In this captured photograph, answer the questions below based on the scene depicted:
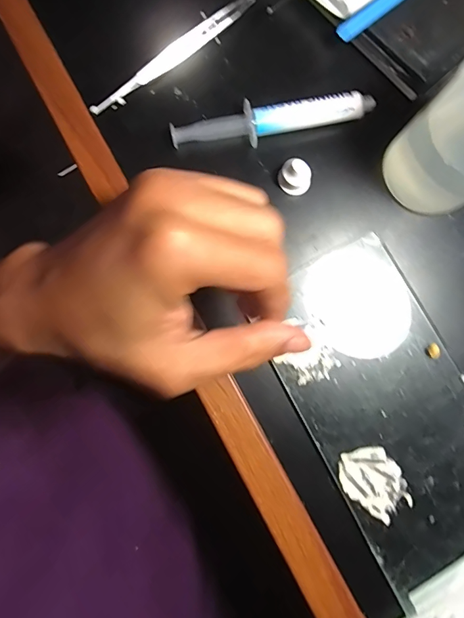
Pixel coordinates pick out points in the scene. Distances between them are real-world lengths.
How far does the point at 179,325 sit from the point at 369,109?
0.659ft

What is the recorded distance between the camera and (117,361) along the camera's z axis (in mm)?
170

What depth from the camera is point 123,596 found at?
30.0cm

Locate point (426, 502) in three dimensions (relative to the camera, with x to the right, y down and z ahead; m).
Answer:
(0.115, 0.111, 0.257)

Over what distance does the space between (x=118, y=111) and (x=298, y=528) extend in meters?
0.292

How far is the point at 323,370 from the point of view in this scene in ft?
0.848

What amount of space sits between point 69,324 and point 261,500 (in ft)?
0.531

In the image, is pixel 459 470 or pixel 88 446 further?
pixel 88 446

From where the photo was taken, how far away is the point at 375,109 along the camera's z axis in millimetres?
259

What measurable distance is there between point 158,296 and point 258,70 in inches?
8.29

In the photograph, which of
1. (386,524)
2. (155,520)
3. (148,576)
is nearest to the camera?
(386,524)

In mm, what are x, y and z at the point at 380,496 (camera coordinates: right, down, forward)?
(87, 107, 255)

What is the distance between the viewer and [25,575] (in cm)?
25.5

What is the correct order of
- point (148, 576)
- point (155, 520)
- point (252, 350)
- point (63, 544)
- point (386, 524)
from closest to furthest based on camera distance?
point (252, 350), point (386, 524), point (63, 544), point (148, 576), point (155, 520)

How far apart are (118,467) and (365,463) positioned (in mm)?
238

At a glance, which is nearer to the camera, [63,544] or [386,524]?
[386,524]

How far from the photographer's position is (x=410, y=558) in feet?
0.841

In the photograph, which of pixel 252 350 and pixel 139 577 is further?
pixel 139 577

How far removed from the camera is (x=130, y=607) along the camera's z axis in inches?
11.68

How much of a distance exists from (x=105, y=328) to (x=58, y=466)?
0.236 m

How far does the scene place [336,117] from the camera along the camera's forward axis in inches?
10.02

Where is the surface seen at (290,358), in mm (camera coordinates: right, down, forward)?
(37, 29, 259)

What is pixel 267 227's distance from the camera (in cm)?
16.9
